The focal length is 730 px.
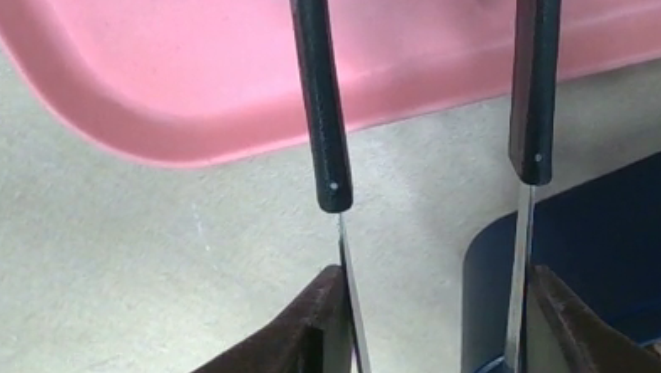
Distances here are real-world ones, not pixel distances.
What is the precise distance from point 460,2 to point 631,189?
0.065 meters

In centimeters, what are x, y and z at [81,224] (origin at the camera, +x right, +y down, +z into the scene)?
(-7.2, 1.1, 22.9)

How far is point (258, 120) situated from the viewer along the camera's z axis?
0.191 metres

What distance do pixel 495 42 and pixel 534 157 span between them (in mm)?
54

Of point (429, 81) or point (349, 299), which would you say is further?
point (429, 81)

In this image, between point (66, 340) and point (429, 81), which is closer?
point (429, 81)

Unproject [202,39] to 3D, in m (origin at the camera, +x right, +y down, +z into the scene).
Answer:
(-0.030, -0.036, 0.186)

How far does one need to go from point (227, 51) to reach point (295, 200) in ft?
0.156

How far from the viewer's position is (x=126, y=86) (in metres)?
0.196

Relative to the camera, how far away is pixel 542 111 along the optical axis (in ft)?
0.401

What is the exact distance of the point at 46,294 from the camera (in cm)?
24.8

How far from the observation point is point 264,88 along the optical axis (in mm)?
190

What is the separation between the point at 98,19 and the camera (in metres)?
0.187

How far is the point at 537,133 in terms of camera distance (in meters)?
0.124

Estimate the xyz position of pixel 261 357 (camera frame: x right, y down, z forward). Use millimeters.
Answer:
(-9, 22, 96)

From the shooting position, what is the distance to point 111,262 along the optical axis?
236 millimetres

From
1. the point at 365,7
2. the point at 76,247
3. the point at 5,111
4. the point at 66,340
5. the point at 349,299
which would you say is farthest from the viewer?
the point at 66,340

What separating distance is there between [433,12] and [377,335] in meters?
0.111

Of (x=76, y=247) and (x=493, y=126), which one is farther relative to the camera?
(x=76, y=247)

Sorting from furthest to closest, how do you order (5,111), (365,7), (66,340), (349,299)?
1. (66,340)
2. (5,111)
3. (365,7)
4. (349,299)

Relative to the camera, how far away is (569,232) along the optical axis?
0.180 meters

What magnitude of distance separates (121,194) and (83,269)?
0.035 meters
